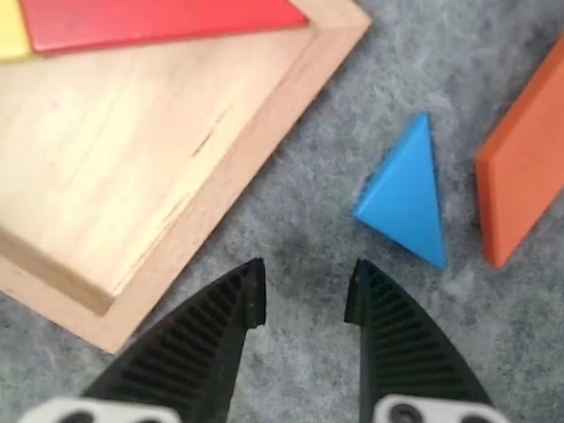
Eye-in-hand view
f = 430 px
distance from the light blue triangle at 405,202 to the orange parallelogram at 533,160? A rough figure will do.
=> ~4 centimeters
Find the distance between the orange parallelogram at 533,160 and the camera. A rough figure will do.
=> 12 centimeters or so.
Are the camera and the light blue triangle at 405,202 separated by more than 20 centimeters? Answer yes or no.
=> no
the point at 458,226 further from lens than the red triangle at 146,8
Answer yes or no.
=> yes
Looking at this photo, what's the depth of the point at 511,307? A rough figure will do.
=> Roughly 14 centimeters from the viewpoint.
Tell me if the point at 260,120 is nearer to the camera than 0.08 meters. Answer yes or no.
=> no
